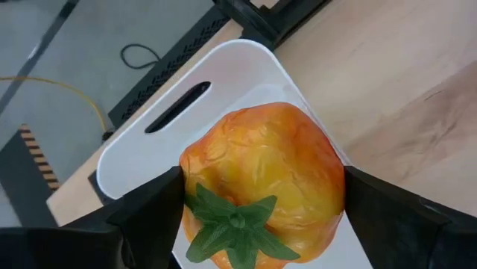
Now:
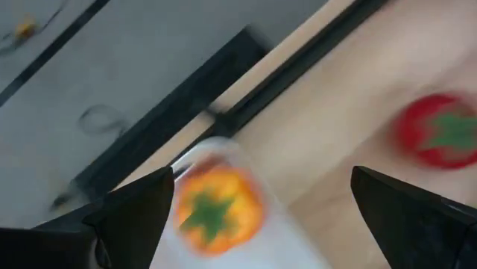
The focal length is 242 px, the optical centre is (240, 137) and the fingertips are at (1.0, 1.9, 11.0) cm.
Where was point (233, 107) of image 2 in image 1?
[278, 4]
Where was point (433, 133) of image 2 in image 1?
out of view
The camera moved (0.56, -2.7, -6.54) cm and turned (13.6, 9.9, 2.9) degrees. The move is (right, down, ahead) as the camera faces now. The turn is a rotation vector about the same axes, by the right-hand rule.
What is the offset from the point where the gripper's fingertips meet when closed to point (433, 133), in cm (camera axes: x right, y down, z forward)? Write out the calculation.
Match in image 1: out of view, so can't triangulate
Depth by eye ≈ 18.7 cm
Right of the camera ≈ 15.1 cm
Down from the camera ≈ -0.3 cm
Offset = (right, down, depth) − fingertips = (15.1, -0.3, 18.7) − (1.0, 1.9, 11.0) = (14.1, -2.2, 7.7) cm
Between the fingers? no
